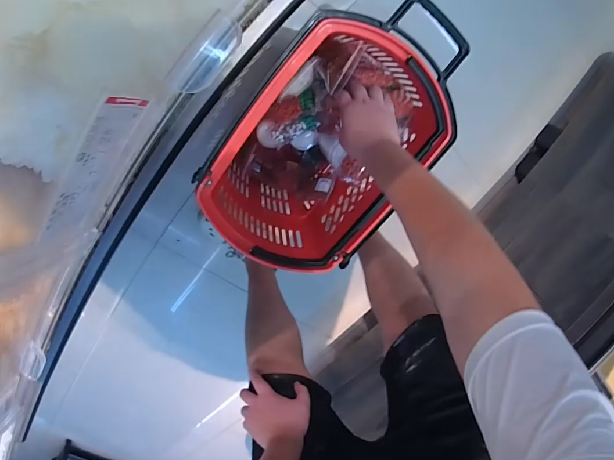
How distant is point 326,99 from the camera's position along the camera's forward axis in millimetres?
638

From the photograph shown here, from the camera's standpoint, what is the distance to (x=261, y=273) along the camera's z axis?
0.896m

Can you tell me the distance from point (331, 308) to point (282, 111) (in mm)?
788

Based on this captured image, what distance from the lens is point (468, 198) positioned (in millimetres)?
1108

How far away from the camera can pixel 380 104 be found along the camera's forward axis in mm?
511

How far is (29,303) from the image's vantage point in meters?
0.294

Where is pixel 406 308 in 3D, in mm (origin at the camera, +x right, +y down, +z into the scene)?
(189, 142, 645)

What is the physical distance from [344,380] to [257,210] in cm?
73.3

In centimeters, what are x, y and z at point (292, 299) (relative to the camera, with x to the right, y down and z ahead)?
(-4.7, 22.9, 117.1)

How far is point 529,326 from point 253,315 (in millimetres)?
664

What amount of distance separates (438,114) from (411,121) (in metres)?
0.084

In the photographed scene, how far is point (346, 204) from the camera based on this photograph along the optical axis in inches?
29.57

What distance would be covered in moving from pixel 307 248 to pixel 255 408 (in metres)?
0.339

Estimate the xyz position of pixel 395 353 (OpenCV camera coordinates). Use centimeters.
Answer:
(15.7, 20.7, 57.4)

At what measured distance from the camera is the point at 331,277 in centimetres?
118.5

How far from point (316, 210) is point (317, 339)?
25.15 inches

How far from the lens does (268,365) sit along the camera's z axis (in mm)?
618

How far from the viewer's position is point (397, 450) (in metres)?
0.478
